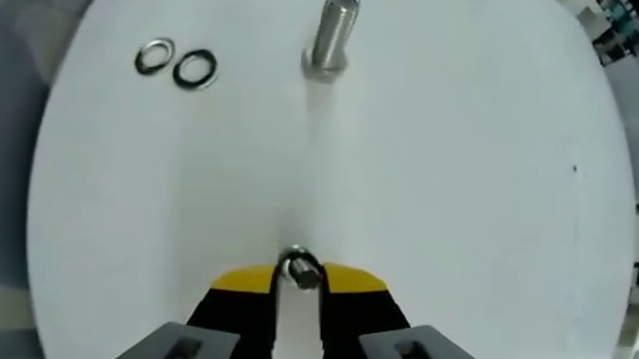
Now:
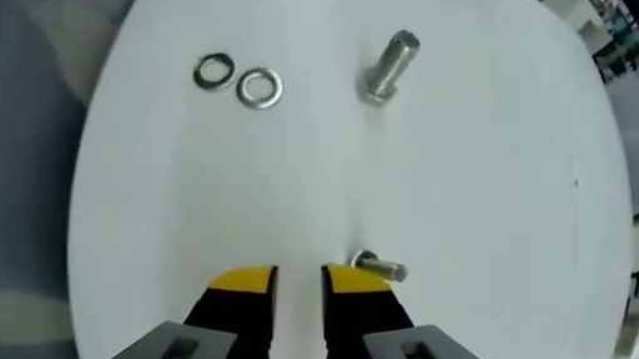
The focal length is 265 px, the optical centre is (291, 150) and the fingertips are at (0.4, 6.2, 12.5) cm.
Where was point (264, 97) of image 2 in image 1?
[201, 78]
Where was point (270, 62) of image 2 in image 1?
[214, 45]
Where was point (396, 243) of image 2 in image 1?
[363, 235]
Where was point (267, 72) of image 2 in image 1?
[208, 53]
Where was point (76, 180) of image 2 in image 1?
[34, 174]
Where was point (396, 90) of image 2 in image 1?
[347, 62]
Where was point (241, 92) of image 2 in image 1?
[178, 75]
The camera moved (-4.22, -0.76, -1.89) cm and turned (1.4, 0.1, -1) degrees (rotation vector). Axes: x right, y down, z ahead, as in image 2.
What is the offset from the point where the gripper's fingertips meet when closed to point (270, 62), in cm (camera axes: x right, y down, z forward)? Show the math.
In image 1: (214, 45)
Lens distortion: too large to triangulate
Depth ≈ 20.5 cm
Right of the camera ≈ -1.7 cm
Down from the camera ≈ -7.0 cm
Offset = (right, down, depth) - fingertips = (-1.7, -7.0, 20.5) - (0.4, 6.2, 12.5) = (-2.1, -13.2, 8.0) cm
If I closed now, would that point be between the fingertips? no
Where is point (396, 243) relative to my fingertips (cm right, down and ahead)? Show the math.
In image 1: (363, 235)
Lens distortion: too large to triangulate
Depth ≈ 16.7 cm
Right of the camera ≈ 7.3 cm
Down from the camera ≈ 6.6 cm
Offset = (right, down, depth) - fingertips = (7.3, 6.6, 16.7) - (0.4, 6.2, 12.5) = (6.9, 0.4, 4.2) cm
If I closed now, would that point be between the fingertips? no
